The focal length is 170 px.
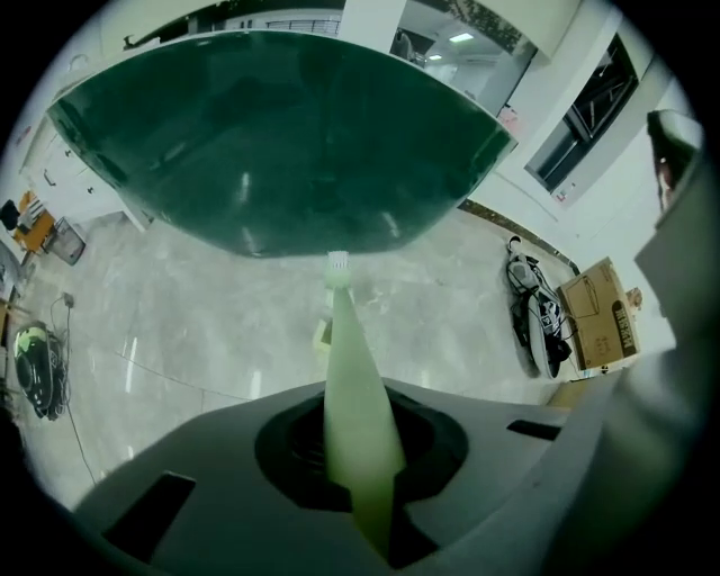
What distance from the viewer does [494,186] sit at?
76.5 centimetres

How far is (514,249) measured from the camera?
905mm

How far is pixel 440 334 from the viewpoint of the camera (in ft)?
1.796

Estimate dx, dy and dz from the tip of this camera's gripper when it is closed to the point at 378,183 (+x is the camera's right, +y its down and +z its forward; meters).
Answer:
(0.029, -0.265, 0.200)

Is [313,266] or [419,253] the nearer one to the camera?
[313,266]

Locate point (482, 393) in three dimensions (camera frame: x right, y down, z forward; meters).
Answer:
(0.451, 0.388, 0.490)

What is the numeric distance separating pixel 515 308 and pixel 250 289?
1137 mm

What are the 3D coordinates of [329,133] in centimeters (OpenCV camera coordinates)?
(-4.6, -23.1, 19.9)

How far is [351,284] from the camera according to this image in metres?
0.552

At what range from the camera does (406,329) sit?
52.8 centimetres

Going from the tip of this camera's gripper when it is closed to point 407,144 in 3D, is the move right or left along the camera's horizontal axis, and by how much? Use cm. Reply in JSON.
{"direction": "right", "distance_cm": 7.2}

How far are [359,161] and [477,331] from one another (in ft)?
2.288

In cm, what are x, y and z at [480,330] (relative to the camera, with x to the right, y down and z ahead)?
(49.2, 17.0, 59.7)

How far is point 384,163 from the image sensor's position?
0.868 feet

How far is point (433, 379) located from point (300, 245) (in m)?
0.588

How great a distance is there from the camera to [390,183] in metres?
0.313

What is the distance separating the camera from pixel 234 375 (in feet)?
1.198

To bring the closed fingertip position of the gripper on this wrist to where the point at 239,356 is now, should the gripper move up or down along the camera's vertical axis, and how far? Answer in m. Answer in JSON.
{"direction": "down", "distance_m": 0.131}

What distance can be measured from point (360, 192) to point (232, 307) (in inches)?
18.72

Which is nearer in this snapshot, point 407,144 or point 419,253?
point 407,144

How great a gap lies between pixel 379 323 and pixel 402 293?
14.1 cm

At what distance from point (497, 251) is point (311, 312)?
1115mm

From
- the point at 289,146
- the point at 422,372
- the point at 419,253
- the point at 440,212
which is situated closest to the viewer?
the point at 289,146

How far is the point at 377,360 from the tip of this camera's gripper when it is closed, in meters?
0.393

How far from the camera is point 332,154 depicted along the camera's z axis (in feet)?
0.769

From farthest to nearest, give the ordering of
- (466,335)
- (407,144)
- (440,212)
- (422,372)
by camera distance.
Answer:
(466,335), (422,372), (440,212), (407,144)

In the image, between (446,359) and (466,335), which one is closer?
(446,359)
